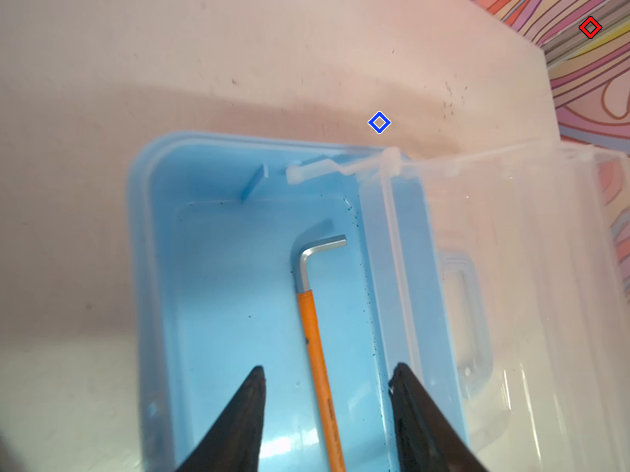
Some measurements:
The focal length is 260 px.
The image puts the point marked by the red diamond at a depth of 445 millimetres.
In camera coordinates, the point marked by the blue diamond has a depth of 255 millimetres.
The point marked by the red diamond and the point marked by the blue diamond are 533 millimetres apart.
